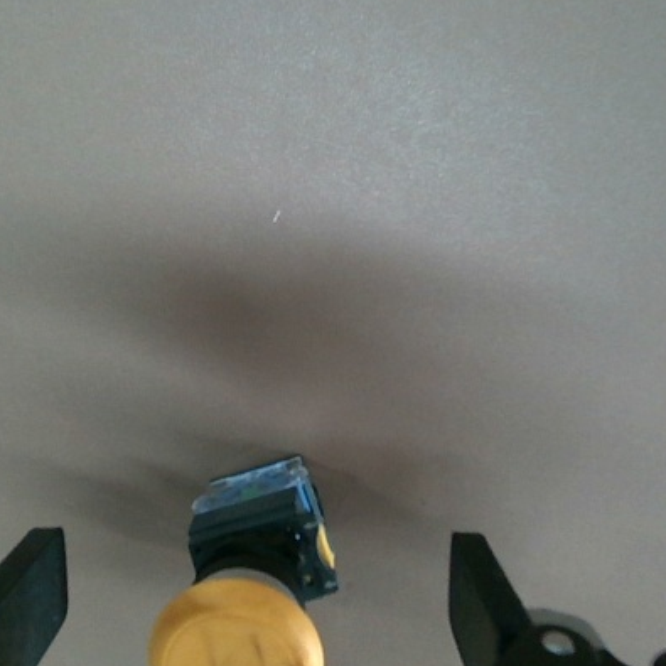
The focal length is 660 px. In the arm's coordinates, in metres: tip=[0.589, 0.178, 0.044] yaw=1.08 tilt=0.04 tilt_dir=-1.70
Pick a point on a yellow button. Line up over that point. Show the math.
Yellow button: pixel (245, 612)
Where the gripper would land: (264, 548)
Error right in the picture ≈ -0.002 m
Error up in the picture ≈ 0.000 m
Picture right, in the arm's axes = (cos(yaw), sin(yaw)) = (cos(1.08), sin(1.08)) = (0.471, 0.882)
Picture up, in the arm's axes = (-sin(yaw), cos(yaw)) = (-0.882, 0.471)
Move = error right × picture right + error up × picture up = -0.002 × (0.471, 0.882) + 0.000 × (-0.882, 0.471) = (-0.001, -0.002) m
Goal = tip + move = (0.589, 0.178) + (-0.001, -0.002) = (0.588, 0.176) m
Length of the move = √((-0.001)² + (-0.002)²) = 0.002 m
Lined up already (within 0.02 m)? 0.002 < 0.02, so yes
